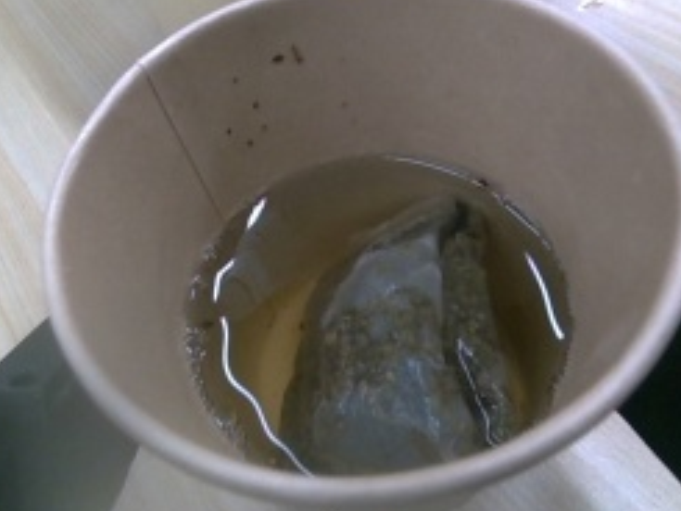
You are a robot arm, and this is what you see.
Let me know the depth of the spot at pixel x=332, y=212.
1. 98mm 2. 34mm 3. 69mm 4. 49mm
1. 98mm
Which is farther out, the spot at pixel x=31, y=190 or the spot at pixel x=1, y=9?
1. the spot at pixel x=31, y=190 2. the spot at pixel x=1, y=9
2. the spot at pixel x=1, y=9
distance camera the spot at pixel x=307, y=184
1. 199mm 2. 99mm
2. 99mm
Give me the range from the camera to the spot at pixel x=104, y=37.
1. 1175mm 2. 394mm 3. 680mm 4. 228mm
4. 228mm
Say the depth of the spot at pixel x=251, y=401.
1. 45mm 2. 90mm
2. 90mm
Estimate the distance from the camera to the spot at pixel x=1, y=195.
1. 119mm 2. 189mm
2. 189mm
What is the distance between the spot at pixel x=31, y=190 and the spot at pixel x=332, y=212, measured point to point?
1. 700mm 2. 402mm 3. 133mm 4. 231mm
3. 133mm
